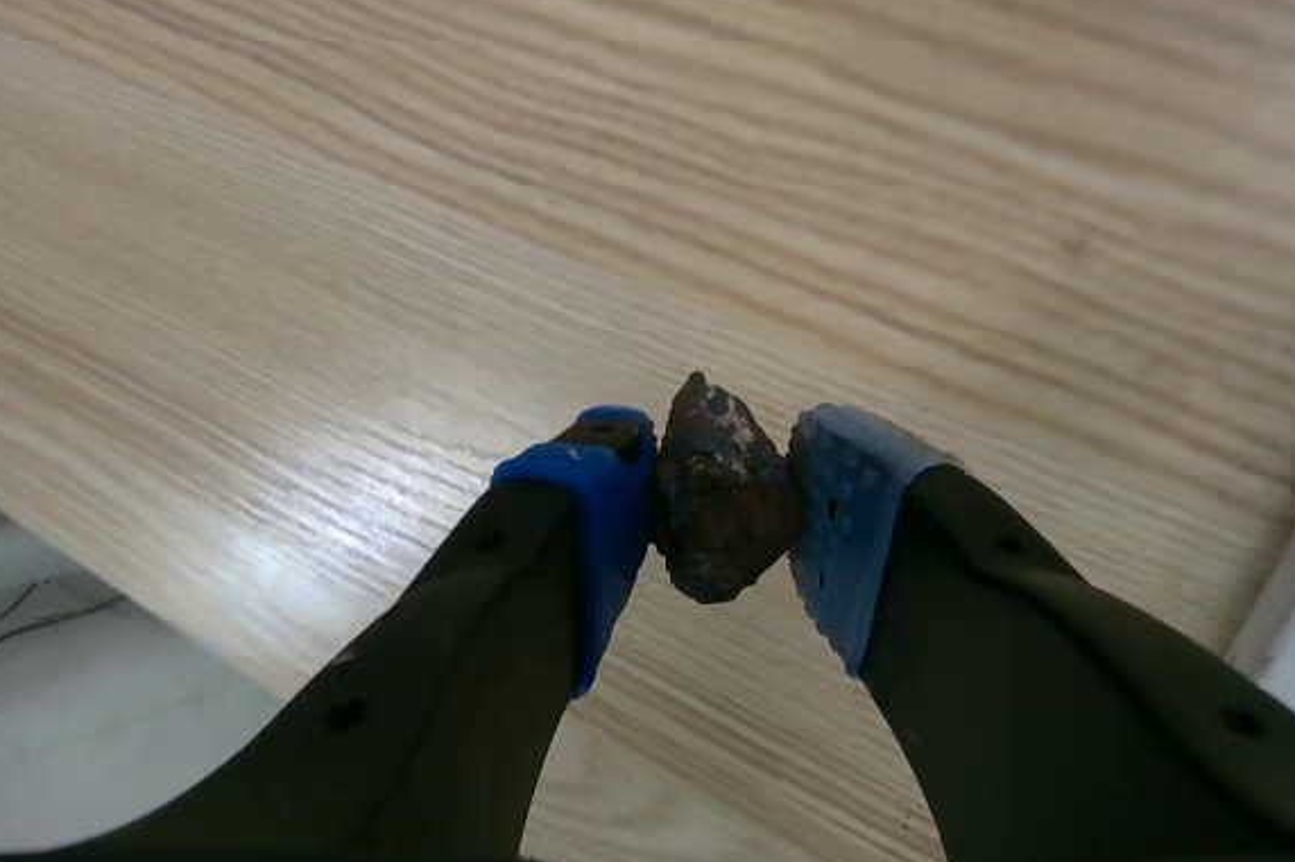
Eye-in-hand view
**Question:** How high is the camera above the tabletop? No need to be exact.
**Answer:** The camera is at 15 cm.

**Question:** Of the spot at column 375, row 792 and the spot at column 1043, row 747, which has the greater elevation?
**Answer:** It's the spot at column 375, row 792.

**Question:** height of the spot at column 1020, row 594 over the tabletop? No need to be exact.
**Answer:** Its height is 5 cm.

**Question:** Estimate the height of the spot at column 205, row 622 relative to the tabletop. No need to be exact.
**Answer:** It's 0 cm up.

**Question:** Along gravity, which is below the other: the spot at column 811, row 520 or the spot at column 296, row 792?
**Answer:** The spot at column 811, row 520 is lower.

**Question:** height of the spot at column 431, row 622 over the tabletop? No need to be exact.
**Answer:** It's 8 cm up.

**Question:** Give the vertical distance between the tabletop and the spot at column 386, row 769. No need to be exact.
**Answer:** Its height is 9 cm.

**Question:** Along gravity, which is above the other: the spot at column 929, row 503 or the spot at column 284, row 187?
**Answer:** It's the spot at column 929, row 503.

